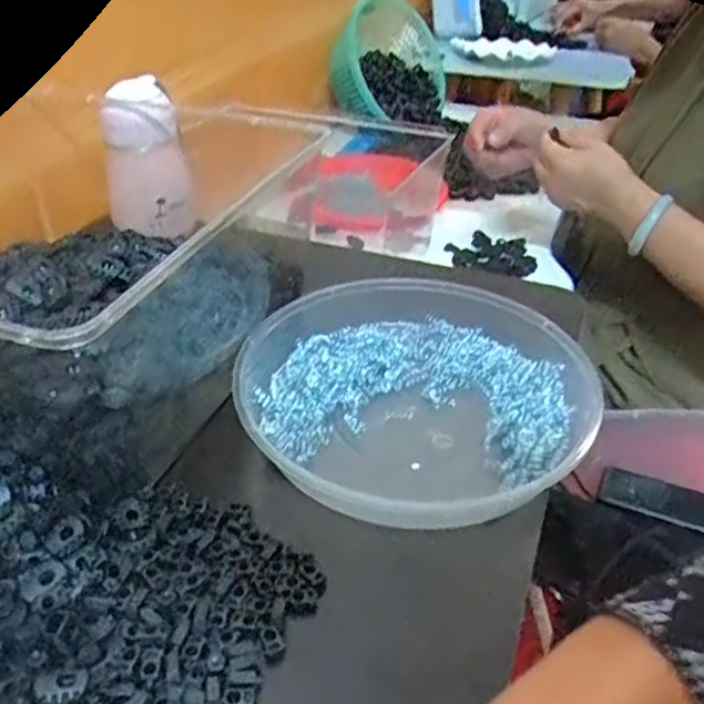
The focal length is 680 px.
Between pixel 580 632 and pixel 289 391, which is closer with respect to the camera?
pixel 580 632

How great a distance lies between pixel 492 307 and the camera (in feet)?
1.740

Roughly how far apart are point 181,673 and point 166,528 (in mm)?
87

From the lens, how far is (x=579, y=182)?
2.452 ft

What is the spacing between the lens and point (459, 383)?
489 millimetres

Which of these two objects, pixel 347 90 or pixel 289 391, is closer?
pixel 289 391

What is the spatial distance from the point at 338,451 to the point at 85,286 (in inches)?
7.23

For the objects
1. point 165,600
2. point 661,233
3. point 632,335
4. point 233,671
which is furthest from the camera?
point 632,335

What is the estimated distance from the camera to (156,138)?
587mm

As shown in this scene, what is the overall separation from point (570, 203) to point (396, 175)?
0.345m

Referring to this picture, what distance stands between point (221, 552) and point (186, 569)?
2.0 cm

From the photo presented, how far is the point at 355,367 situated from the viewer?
19.25 inches

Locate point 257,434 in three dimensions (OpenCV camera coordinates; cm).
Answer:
(-5.6, 4.9, 40.1)

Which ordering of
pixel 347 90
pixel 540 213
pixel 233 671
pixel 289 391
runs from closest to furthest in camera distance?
pixel 233 671
pixel 289 391
pixel 540 213
pixel 347 90

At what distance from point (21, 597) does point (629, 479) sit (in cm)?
56.1

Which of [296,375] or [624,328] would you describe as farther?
[624,328]

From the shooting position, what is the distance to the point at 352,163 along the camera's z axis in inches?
43.85

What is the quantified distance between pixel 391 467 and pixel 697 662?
0.211 metres

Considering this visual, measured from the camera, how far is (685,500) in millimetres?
657

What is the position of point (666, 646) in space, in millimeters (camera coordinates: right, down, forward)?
(118, 111, 255)

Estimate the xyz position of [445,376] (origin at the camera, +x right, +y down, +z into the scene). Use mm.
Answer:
(67, 18, 493)

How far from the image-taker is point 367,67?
1.232 metres

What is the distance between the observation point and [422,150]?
1062 millimetres
